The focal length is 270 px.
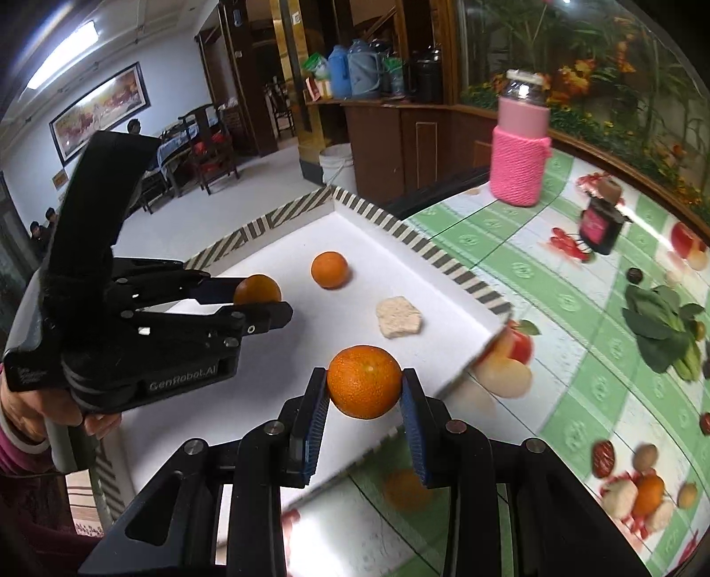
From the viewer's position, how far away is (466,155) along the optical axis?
3.633 feet

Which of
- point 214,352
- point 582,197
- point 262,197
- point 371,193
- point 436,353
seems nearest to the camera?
point 214,352

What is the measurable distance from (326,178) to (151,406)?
1865 mm

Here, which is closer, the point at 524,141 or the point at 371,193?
the point at 524,141

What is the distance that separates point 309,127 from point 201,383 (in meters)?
2.19

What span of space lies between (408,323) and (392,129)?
130.6 cm

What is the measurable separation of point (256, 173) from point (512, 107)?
300.6cm

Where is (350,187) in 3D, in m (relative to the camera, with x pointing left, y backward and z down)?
(0.080, -1.745, -0.804)

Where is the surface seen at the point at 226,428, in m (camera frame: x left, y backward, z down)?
(0.096, -0.162, 0.087)

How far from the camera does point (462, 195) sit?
333mm

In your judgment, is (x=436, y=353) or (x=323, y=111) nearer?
(x=436, y=353)

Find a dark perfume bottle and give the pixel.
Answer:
(599, 224)

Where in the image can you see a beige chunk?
(398,318)

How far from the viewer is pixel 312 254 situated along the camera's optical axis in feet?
0.85

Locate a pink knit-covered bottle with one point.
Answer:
(522,147)

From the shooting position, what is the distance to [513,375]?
0.17m

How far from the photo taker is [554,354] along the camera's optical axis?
17.6 cm

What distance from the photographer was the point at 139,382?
74 mm

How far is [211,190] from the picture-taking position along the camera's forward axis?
2563 millimetres

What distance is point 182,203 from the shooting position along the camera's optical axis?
98.83 inches
